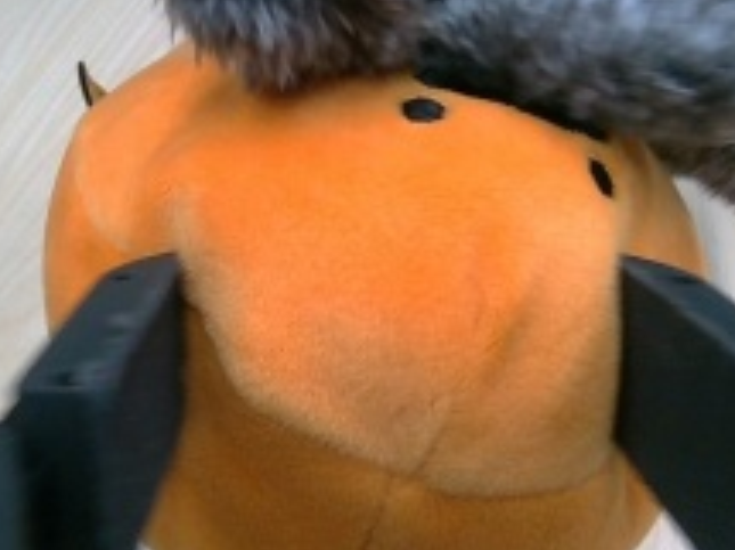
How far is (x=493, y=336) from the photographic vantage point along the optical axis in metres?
0.084

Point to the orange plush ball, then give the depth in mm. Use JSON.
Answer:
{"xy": [374, 360], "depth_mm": 78}

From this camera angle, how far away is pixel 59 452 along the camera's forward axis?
64 mm

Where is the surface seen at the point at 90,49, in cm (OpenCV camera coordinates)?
(-13.7, -11.2, 35.7)

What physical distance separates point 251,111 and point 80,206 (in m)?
0.026

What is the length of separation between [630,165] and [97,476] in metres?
0.076

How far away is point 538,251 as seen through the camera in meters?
0.087

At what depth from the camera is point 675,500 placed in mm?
81

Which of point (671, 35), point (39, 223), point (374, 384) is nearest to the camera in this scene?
point (374, 384)

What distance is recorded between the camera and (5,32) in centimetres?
38.9

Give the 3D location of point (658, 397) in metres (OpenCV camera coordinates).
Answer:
(0.031, 0.013, 0.083)

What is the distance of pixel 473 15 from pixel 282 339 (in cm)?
5.6

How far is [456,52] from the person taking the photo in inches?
4.23

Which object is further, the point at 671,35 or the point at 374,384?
the point at 671,35

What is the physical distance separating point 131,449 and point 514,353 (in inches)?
1.66

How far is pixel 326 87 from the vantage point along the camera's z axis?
10.3cm

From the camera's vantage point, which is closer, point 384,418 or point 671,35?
point 384,418

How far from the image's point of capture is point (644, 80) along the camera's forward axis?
0.342 ft
